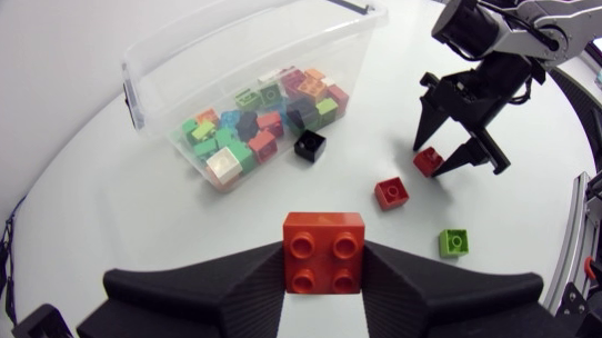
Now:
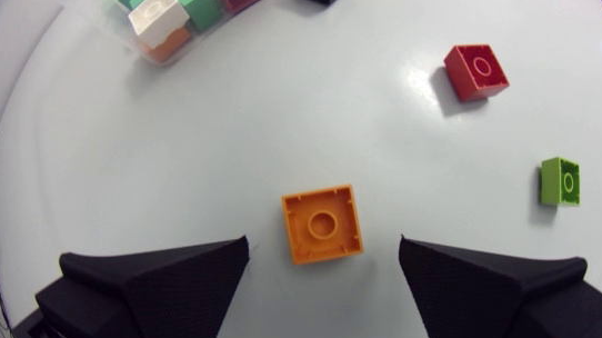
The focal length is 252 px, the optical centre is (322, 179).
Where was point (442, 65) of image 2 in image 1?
[373, 192]
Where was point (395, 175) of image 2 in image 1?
hidden
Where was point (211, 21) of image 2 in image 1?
[251, 170]
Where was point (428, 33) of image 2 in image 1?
[366, 173]
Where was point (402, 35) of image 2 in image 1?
[352, 177]
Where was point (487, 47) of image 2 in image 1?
[397, 178]
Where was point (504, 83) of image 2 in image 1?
[406, 197]
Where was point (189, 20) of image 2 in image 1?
[242, 171]
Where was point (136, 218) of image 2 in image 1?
hidden
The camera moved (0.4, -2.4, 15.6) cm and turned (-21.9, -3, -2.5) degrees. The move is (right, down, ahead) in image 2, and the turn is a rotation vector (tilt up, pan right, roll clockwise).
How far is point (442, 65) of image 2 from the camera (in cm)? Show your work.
Match in image 1: (373, 192)
Lens distortion: too large to triangulate
Depth by eye ~ 14.2 cm
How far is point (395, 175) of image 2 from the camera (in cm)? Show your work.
Match in image 1: hidden, so can't triangulate
Depth by eye ~ 13.3 cm
